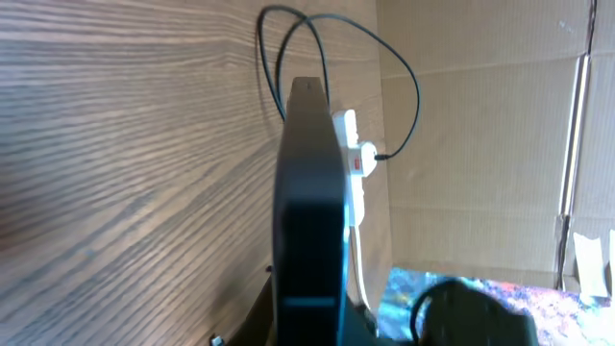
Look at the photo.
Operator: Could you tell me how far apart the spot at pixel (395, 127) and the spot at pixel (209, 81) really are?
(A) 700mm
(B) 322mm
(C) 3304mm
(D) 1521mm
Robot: A
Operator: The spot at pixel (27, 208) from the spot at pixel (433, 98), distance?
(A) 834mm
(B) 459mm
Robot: A
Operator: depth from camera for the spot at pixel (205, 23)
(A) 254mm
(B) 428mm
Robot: A
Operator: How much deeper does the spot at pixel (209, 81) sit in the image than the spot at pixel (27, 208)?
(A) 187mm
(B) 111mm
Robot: B
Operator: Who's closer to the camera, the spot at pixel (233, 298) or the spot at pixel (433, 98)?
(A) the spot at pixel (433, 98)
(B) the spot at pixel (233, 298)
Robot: B
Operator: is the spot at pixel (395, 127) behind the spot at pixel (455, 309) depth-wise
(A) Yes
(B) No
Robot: A
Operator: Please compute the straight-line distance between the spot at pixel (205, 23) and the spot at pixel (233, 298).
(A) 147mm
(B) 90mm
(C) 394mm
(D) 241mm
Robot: D
